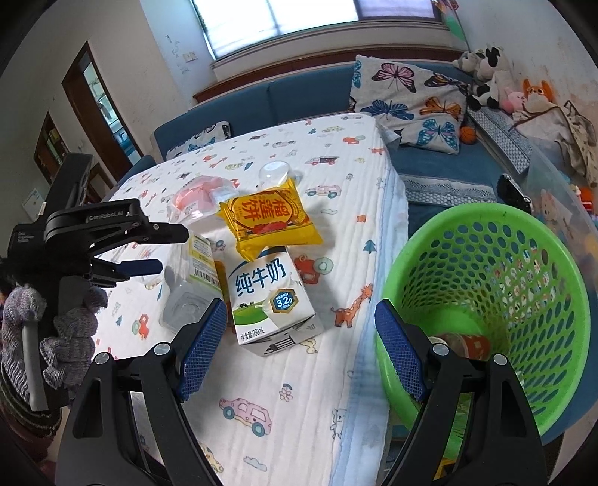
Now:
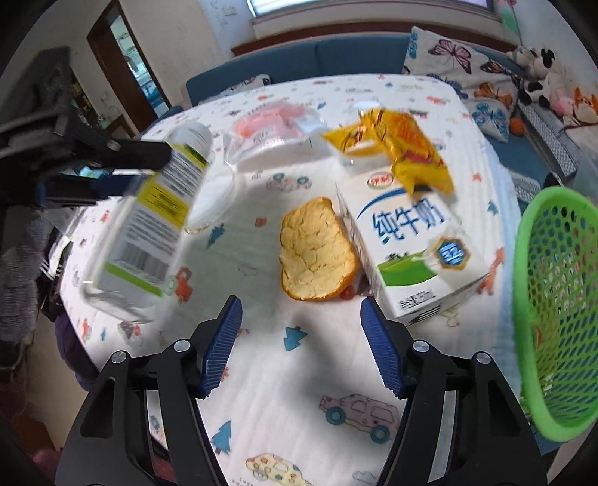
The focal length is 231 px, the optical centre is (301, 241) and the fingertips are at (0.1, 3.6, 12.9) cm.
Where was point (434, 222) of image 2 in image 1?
[277, 277]
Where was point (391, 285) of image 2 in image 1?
[238, 324]
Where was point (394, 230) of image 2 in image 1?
[248, 286]
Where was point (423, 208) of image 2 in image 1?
[273, 266]
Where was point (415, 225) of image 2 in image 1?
[264, 281]
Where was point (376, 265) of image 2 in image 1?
[232, 311]
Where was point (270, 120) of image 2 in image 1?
[196, 195]
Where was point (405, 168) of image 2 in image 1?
[247, 242]
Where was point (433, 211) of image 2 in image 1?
[279, 269]
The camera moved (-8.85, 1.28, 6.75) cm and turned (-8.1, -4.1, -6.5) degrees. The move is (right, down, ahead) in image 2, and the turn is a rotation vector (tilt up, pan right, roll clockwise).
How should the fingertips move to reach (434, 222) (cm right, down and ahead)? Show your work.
Same point in image 1: (277, 277)
Lens distortion: too large to triangulate
Depth by eye: about 12.3 cm
Right of the camera: about 8.0 cm
Down from the camera: about -1.1 cm
From the fingertips = (right, down, depth) - fingertips = (8.0, -1.1, 12.3) - (0.1, 3.6, 12.9) = (7.9, -4.7, -0.6) cm
Would the fingertips close on that exact spot? no
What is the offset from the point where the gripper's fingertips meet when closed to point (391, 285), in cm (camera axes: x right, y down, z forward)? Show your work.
Same point in image 1: (238, 324)
Lens distortion: too large to triangulate
Depth by eye: about 11.0 cm
Right of the camera: about 4.6 cm
Down from the camera: about 2.2 cm
From the fingertips = (right, down, depth) - fingertips = (4.6, 2.2, 11.0) - (0.1, 3.6, 12.9) = (4.5, -1.4, -1.9) cm
Would the fingertips close on that exact spot? no
